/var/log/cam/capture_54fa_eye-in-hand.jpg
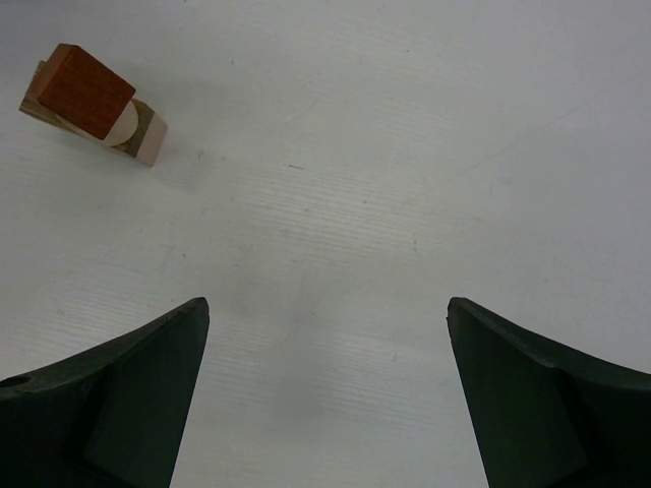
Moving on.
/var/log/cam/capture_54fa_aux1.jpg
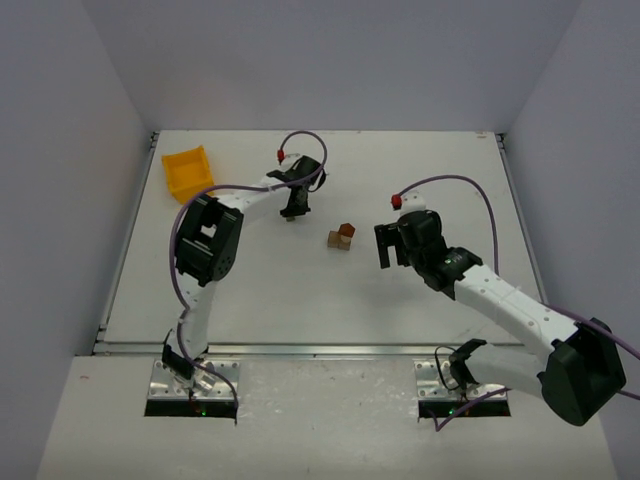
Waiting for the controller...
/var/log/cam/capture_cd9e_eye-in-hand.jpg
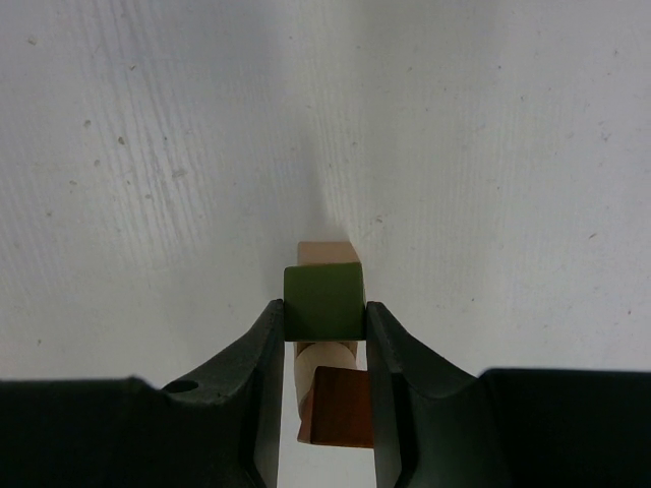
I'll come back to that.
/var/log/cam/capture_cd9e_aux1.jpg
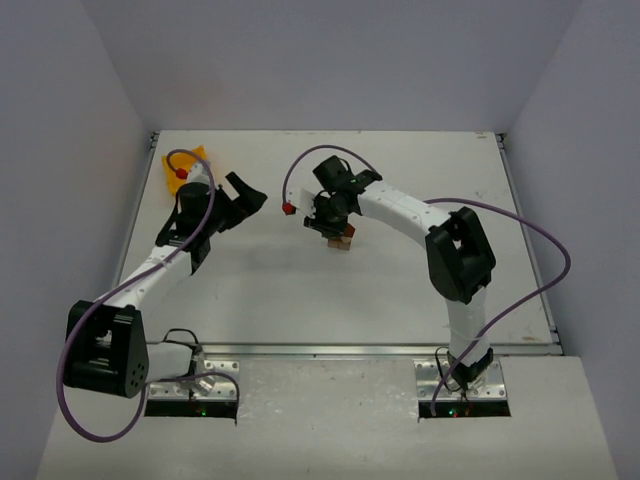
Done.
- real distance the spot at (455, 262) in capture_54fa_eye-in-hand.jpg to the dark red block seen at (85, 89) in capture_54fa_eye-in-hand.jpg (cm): 23.0
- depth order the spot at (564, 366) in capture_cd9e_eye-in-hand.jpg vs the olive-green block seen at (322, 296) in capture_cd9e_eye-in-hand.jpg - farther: spot at (564, 366) in capture_cd9e_eye-in-hand.jpg
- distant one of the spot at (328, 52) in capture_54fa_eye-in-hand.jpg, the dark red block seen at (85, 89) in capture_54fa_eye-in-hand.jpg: spot at (328, 52) in capture_54fa_eye-in-hand.jpg
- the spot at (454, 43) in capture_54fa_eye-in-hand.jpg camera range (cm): 27.6
